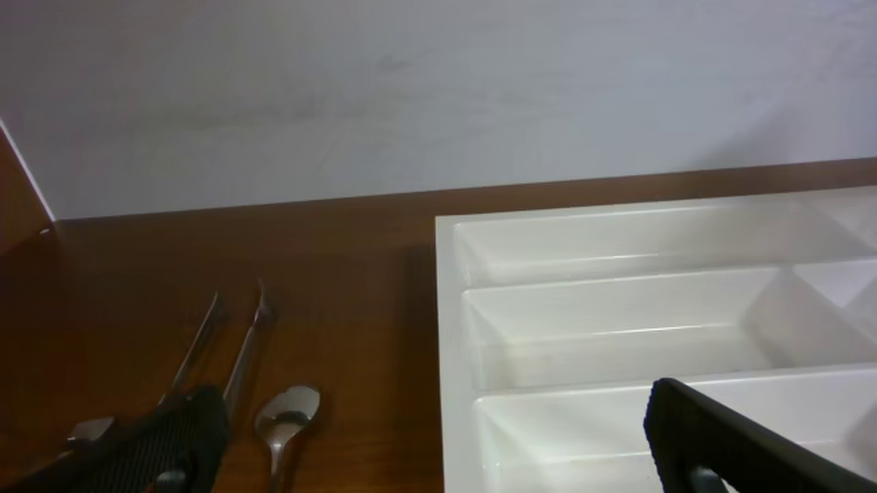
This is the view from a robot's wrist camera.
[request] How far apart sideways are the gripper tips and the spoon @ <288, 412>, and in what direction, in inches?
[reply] 4.1 inches left
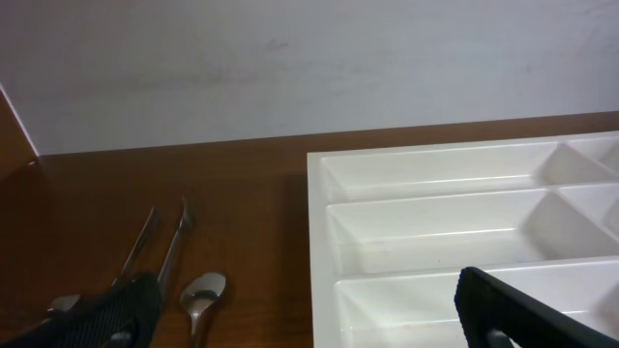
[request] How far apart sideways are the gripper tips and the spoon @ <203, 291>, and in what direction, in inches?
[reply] 4.1 inches left
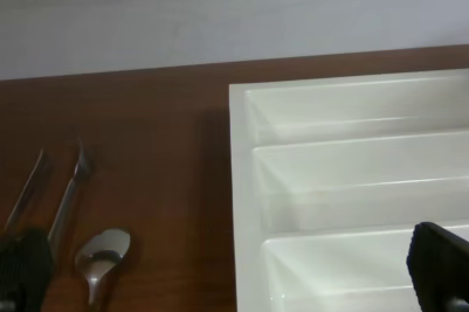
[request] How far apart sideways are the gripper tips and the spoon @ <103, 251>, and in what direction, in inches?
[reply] 4.1 inches left
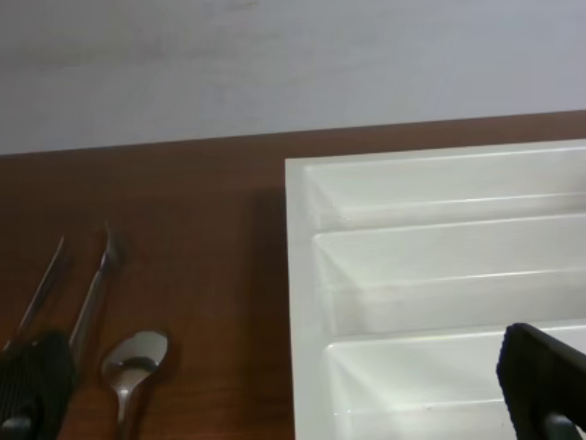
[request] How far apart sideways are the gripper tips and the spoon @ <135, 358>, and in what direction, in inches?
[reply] 4.1 inches left
